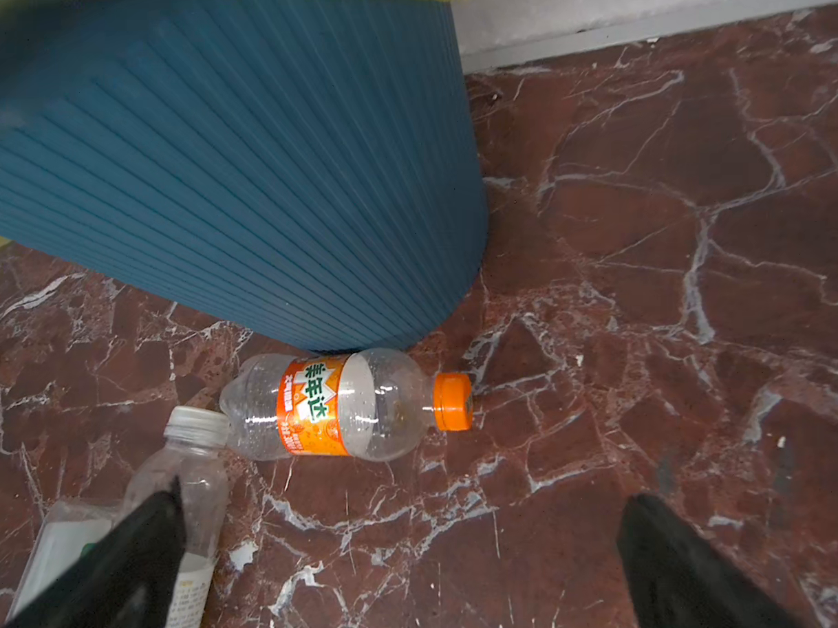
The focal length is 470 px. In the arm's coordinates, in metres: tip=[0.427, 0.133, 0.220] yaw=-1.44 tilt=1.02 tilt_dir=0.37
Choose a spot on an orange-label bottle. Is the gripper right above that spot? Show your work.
Orange-label bottle: at (309, 384)
Spot straight below the gripper: (522, 522)
Gap right in the picture ≈ -0.107 m
Gap up in the picture ≈ 0.069 m
Picture right, in the arm's axes = (cos(yaw), sin(yaw)) = (cos(-1.44), sin(-1.44)) = (0.130, -0.991)
Picture up, in the arm's axes = (-sin(yaw), cos(yaw)) = (0.991, 0.130)
Move = gap right × picture right + gap up × picture up = -0.107 × (0.130, -0.991) + 0.069 × (0.991, 0.130) = (0.054, 0.115) m
Goal = tip + move = (0.427, 0.133) + (0.054, 0.115) = (0.481, 0.248) m
Distance to move = √(0.054² + 0.115²) = 0.127 m
Lined up (within 0.02 m)? 0.127 ≥ 0.02, so no
